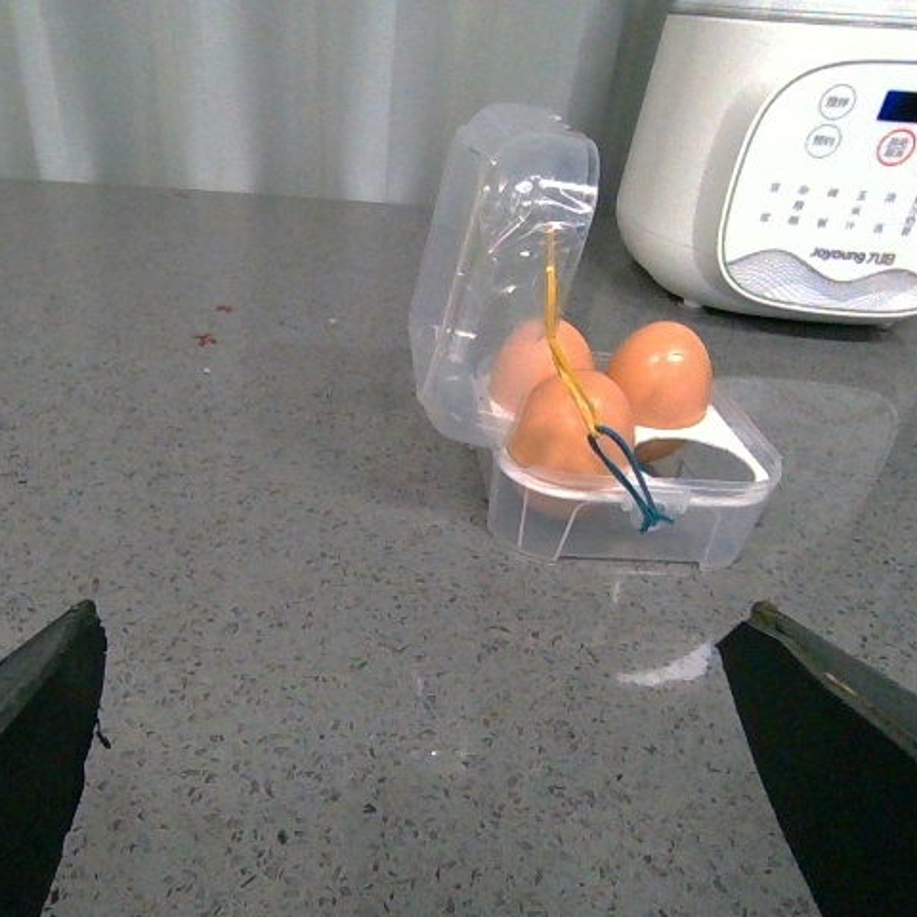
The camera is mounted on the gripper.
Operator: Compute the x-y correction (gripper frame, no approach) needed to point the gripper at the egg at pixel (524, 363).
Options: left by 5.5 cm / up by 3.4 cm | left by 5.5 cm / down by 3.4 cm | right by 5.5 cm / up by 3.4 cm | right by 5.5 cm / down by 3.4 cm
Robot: right by 5.5 cm / down by 3.4 cm
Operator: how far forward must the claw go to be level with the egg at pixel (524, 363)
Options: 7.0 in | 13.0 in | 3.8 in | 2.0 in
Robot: 7.0 in
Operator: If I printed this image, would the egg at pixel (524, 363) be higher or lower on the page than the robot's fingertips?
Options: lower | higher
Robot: higher
